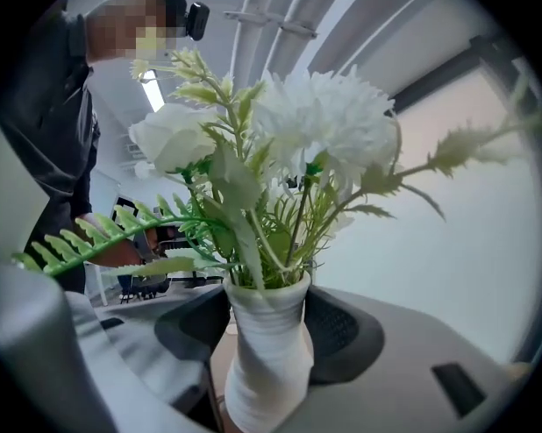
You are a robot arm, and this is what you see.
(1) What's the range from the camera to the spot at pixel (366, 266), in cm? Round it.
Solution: It's 72 cm away.
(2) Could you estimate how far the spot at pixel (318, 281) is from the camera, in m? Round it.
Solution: It's 1.15 m away.
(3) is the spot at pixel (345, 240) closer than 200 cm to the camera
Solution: Yes.
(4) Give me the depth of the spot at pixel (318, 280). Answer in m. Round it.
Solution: About 1.15 m.
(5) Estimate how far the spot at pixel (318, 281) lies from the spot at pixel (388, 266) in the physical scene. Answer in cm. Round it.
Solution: The distance is about 70 cm.
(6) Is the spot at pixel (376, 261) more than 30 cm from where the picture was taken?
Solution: Yes.
